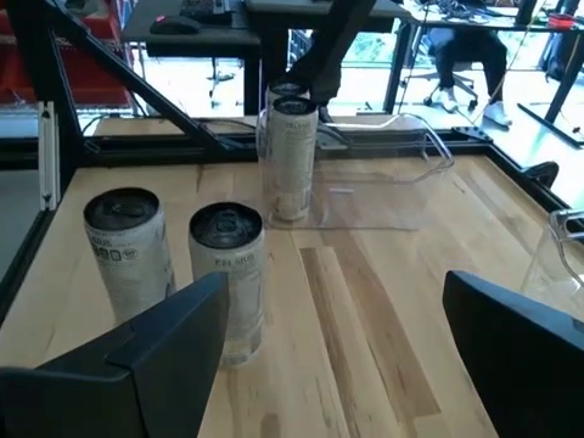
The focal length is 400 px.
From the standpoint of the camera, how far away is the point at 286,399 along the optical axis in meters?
0.352

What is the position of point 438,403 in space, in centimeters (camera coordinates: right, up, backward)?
(13.4, -16.8, -35.5)

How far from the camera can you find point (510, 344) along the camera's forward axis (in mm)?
76

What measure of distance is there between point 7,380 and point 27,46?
2.034ft

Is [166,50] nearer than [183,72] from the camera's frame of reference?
Yes

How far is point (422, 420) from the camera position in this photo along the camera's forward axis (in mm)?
342

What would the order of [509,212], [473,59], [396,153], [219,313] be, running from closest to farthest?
[219,313]
[509,212]
[396,153]
[473,59]

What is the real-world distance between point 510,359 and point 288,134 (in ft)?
1.340

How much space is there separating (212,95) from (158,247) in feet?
9.611

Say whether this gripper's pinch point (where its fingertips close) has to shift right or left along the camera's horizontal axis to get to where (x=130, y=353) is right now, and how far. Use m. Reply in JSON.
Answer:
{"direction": "left", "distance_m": 0.039}

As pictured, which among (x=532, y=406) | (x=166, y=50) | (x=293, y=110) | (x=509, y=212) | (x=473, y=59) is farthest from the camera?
(x=473, y=59)

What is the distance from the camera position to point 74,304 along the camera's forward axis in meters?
0.423

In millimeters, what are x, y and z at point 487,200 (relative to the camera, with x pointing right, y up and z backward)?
(316, 31, -626)

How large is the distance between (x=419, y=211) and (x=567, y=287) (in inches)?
8.01

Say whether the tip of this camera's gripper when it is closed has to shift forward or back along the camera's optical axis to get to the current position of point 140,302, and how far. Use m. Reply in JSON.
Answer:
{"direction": "forward", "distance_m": 0.224}

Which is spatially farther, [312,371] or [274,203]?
[274,203]

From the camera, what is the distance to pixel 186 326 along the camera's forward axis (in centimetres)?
7.7

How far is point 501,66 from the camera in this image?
3066 mm

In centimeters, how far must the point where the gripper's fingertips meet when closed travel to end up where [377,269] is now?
39.4

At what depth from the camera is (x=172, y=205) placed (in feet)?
1.882

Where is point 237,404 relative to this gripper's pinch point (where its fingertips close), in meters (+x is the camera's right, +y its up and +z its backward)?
(-0.061, -0.144, -0.237)

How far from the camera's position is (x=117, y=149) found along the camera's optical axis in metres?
0.668

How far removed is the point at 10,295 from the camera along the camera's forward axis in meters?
0.428

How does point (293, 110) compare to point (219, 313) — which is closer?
point (219, 313)

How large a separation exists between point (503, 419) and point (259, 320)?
0.286 m

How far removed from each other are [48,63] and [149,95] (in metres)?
0.130

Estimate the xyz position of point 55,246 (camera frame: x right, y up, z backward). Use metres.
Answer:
(-0.291, -0.034, -0.492)
